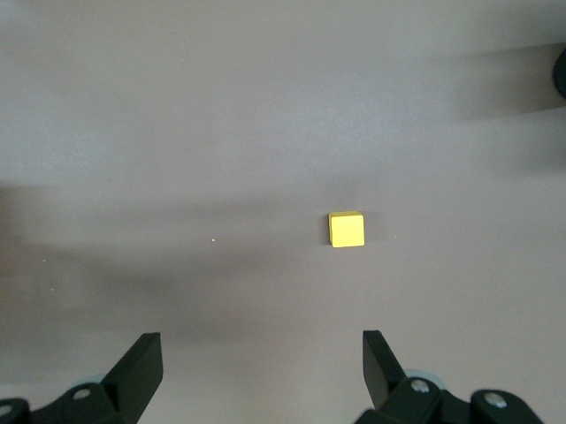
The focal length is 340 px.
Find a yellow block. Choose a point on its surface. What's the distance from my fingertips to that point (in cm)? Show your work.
Where the fingertips would meet: at (262, 337), depth ≈ 16.4 cm
Yellow block: at (347, 224), depth ≈ 53.0 cm
Ahead = object depth - fingertip depth = 53.0 - 16.4 = 36.6 cm
Right of the fingertips ≈ 10.6 cm
Down from the fingertips ≈ -4.2 cm
Distance = √(ahead² + right² + down²) = √(36.6² + 10.6² + (-4.2)²) = 38.3 cm
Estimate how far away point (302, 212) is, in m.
0.576
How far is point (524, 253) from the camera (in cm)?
57.1
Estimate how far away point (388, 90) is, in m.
0.537
